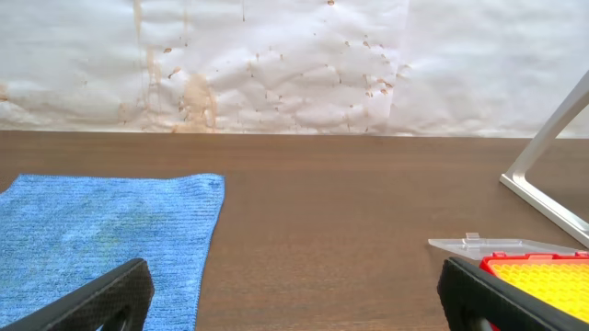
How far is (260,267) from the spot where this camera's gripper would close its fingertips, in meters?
0.23

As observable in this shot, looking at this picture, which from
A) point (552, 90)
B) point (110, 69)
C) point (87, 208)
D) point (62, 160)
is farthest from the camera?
point (552, 90)

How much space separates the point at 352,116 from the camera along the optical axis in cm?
61.8

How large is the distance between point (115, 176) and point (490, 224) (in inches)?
21.18

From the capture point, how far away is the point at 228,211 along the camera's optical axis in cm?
39.3

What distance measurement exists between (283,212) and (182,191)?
0.14 m

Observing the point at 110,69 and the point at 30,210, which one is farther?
the point at 110,69

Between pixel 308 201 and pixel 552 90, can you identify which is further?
pixel 552 90

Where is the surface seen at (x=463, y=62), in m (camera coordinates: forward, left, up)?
(0.589, -0.349, 0.208)

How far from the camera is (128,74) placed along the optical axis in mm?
547

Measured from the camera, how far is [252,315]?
267mm

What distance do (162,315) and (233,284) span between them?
6.8cm

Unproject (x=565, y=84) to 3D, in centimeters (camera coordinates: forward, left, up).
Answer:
(62.7, -58.8, 17.4)

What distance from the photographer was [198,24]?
0.52m

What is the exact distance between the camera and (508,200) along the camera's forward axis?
1.461 feet

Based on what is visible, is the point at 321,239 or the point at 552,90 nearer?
the point at 321,239

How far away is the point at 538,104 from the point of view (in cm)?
64.2

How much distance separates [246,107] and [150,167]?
0.712ft

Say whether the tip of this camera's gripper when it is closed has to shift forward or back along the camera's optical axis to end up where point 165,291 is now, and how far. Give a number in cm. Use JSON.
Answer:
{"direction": "forward", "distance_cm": 18.4}

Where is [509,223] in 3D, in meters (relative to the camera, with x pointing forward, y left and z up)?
(0.399, -0.299, -0.078)

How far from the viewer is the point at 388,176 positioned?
0.49 meters

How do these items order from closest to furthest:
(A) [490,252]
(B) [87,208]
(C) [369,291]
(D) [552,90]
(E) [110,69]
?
(C) [369,291] → (A) [490,252] → (B) [87,208] → (E) [110,69] → (D) [552,90]

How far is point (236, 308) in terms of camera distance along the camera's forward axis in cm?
27.3

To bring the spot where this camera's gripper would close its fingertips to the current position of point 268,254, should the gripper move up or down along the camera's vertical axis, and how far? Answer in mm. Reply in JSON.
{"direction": "down", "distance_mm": 62}

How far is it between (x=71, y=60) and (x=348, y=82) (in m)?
0.51

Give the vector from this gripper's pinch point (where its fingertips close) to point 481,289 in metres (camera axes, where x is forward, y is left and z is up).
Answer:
(-0.024, -0.047, 0.006)

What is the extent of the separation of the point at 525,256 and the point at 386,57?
42.0cm
